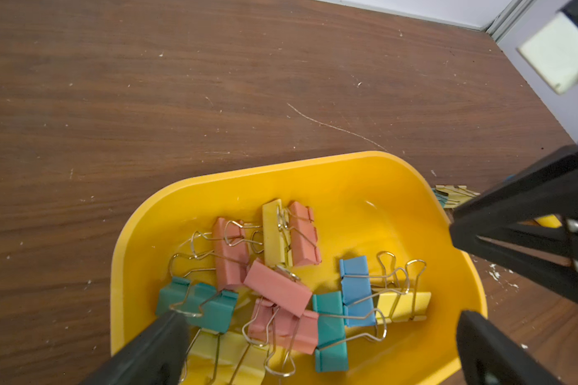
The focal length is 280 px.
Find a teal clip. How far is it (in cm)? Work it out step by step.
Position in the image: (205, 304)
Edge pixels: (159, 293), (232, 314)
Apparent size = √((232 - 159)² + (314 - 293)²) = 76 px
Actual size ≈ 5.2 cm
Distance from the camera = focal length × actual size / apparent size = 280 × 5.2 / 76 = 19.2 cm
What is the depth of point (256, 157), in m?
0.297
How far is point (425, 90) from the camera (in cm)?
46.5
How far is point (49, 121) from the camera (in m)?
0.248
